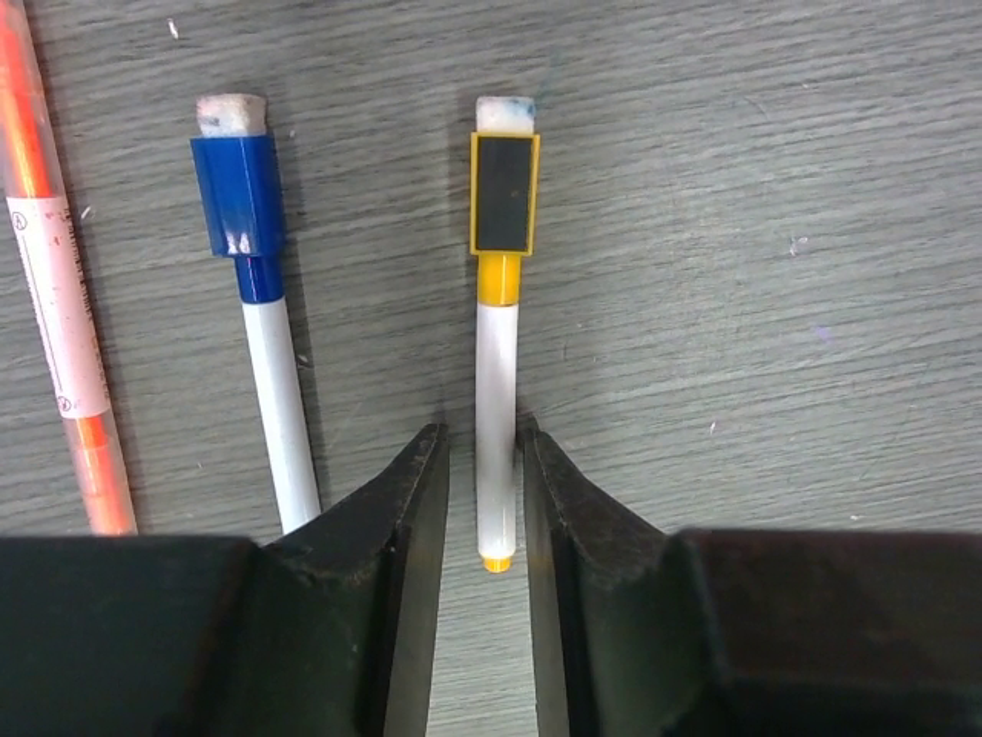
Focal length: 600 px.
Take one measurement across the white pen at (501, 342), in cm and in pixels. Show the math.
Actual span ≈ 11.2 cm
Endpoints: (498, 572), (506, 97)
Apparent span = √((506 - 498)² + (572 - 97)²) = 475 px
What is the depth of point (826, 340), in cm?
14.4
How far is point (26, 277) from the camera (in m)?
0.12
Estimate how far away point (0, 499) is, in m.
0.15
